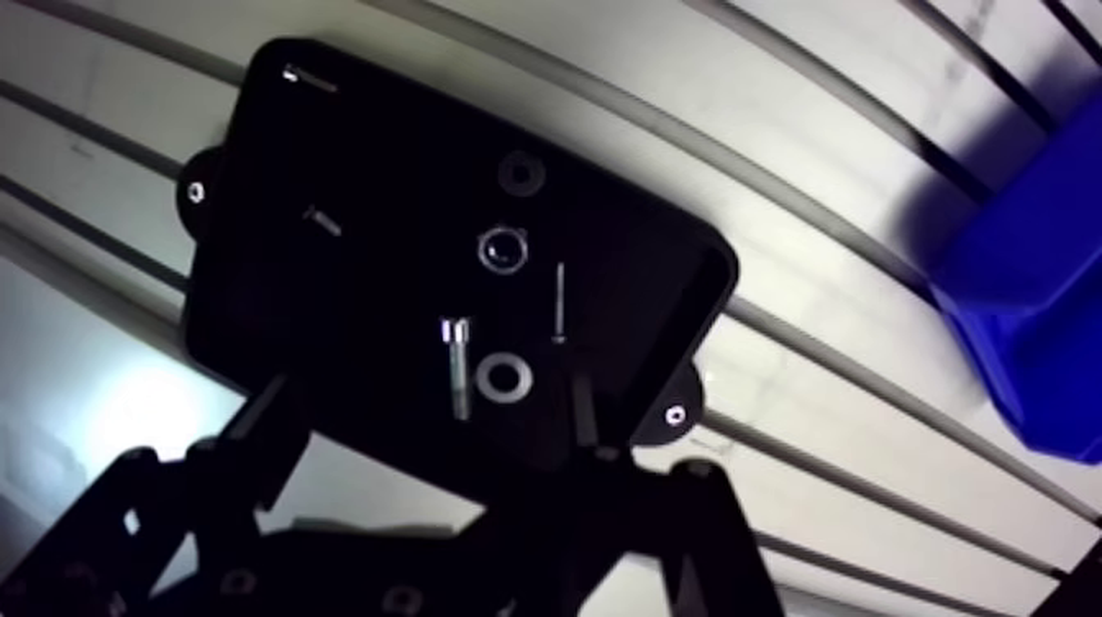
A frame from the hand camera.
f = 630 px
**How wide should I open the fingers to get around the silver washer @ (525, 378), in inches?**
Around 0.9 in.

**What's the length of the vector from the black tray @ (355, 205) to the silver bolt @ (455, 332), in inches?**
Around 2.5 in.

